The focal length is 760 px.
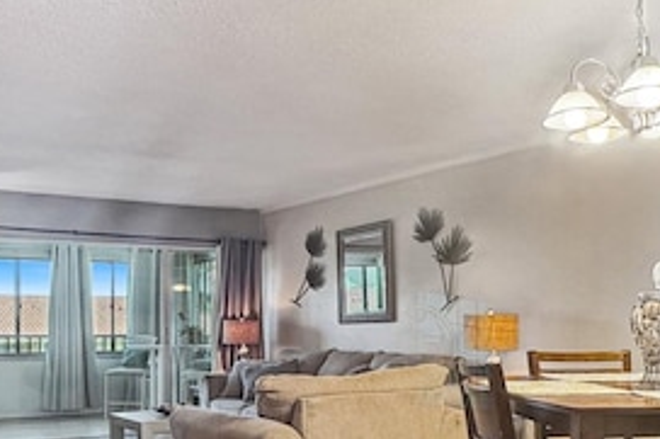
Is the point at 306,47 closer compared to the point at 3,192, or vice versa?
the point at 306,47

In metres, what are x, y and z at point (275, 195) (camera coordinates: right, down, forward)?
(-0.53, -0.21, 7.48)

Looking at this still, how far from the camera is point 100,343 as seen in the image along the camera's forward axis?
7865 millimetres

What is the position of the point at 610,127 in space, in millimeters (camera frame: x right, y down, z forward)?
(1091, -347, 3041)

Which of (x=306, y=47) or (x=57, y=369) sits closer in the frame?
(x=306, y=47)

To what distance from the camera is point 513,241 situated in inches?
214

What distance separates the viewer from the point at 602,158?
16.0 feet

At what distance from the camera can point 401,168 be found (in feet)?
20.6

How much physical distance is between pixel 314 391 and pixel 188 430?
33.2 inches

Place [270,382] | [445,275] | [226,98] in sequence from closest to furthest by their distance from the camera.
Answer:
[270,382], [226,98], [445,275]

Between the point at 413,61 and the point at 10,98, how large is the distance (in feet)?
7.33

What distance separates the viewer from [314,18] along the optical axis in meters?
3.28

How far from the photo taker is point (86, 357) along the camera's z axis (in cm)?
788

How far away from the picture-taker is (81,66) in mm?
3846

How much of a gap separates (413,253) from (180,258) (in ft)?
9.19

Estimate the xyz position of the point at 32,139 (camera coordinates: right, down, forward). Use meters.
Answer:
(-2.00, -0.52, 5.27)

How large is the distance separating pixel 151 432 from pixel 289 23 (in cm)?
288

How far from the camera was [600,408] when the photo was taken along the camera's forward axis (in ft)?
6.10

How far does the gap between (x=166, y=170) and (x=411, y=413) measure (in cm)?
343

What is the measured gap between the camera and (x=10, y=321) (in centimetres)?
741

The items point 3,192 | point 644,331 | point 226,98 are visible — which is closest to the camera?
point 644,331

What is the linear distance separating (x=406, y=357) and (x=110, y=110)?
2.76 meters

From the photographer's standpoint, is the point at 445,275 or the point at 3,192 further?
the point at 3,192
